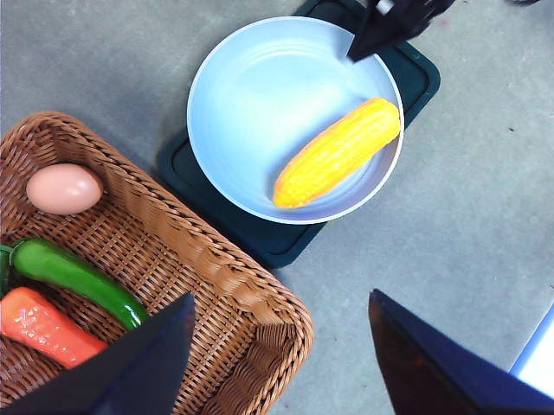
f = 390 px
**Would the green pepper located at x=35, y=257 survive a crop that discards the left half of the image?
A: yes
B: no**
B: no

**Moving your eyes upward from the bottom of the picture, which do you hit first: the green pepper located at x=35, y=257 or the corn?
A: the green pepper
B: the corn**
A: the green pepper

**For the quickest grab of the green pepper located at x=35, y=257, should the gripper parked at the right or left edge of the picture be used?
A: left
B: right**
A: left

